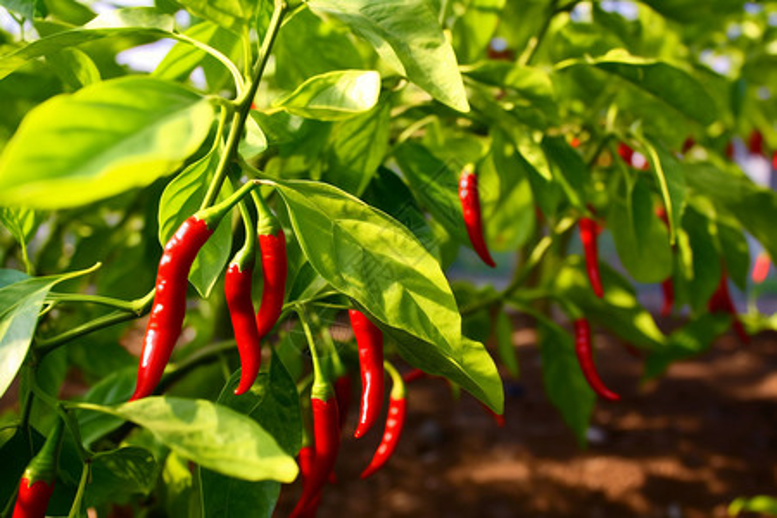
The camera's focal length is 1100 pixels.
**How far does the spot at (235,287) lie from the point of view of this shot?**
416 millimeters

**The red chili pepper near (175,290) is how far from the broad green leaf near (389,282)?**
77 millimeters

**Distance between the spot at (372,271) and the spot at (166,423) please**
89 millimeters

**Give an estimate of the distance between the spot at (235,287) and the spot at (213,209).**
40 millimeters

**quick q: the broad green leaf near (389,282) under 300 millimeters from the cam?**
No

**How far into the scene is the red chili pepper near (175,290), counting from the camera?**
395 millimeters

